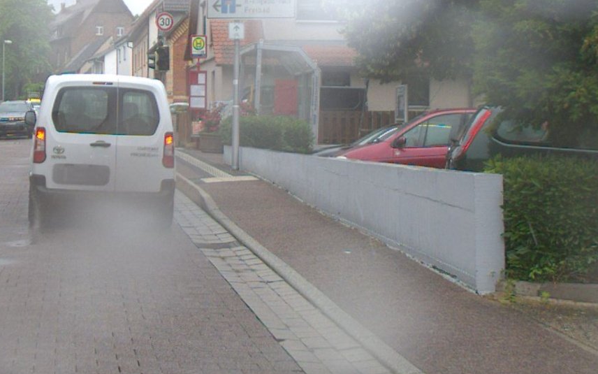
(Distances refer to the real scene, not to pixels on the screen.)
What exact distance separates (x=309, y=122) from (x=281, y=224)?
14.0 metres

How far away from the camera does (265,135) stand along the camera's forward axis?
73.0ft

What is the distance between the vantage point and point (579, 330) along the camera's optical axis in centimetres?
896

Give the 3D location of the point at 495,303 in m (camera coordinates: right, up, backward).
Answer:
(1.46, -0.82, -8.73)

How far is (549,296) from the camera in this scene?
8.73 metres

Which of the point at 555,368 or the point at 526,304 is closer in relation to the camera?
the point at 555,368

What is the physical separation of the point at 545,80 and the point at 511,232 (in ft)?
3.80

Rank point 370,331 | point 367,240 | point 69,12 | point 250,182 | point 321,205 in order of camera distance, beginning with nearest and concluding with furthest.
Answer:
point 370,331 < point 367,240 < point 69,12 < point 321,205 < point 250,182

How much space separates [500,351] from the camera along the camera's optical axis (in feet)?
23.1

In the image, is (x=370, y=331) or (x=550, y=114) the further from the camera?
(x=550, y=114)

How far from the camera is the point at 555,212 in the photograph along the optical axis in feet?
29.1

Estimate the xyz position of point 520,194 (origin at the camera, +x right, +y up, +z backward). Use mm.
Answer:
(1704, -47, -8988)

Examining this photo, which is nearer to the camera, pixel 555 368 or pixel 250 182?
pixel 555 368

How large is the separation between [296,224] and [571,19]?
4.61 meters

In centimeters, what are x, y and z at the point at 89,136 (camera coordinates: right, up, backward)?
(-240, 55, -1284)

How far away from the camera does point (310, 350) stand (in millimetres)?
7181

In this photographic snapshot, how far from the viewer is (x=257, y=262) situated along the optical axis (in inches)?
424

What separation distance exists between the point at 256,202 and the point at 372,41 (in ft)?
34.3

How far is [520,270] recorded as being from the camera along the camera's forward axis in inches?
357

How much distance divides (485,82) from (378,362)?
144 inches

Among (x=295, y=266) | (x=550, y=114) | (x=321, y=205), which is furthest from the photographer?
(x=321, y=205)

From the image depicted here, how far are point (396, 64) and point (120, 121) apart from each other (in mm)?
13298

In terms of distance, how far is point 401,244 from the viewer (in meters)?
11.2
